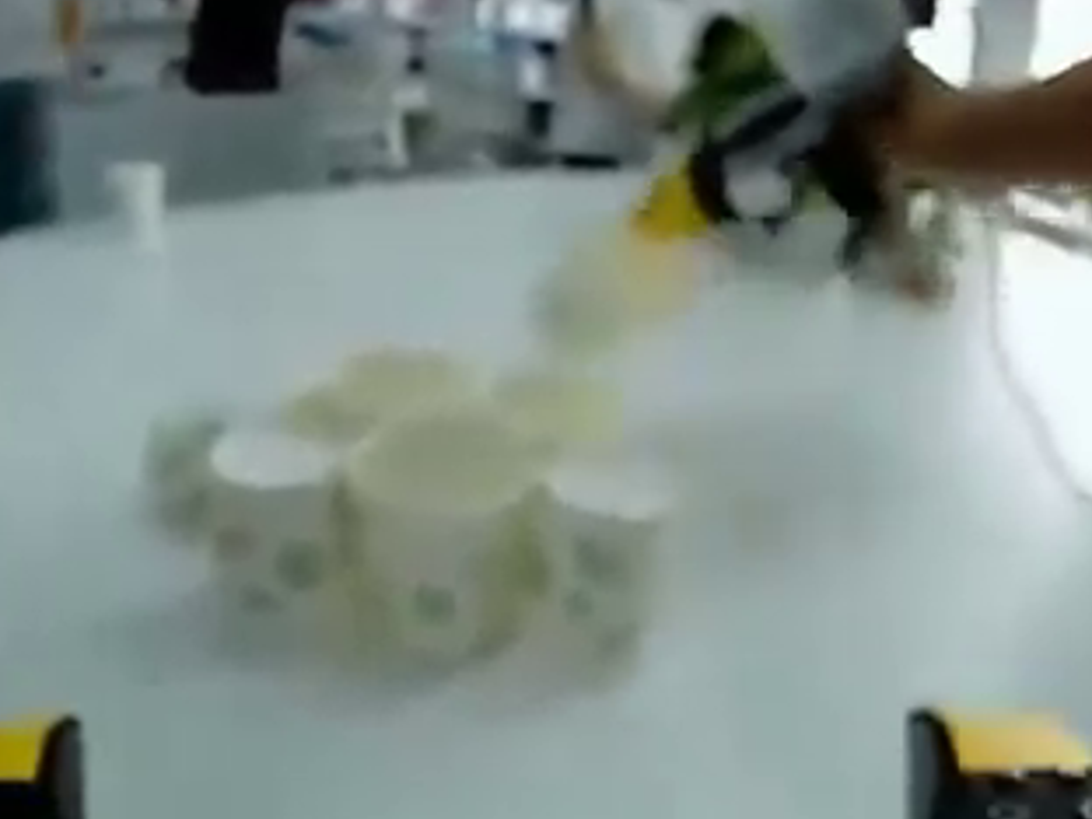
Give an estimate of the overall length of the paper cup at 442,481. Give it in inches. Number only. 4.1
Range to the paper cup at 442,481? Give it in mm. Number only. 278
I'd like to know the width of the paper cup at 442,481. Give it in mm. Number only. 62
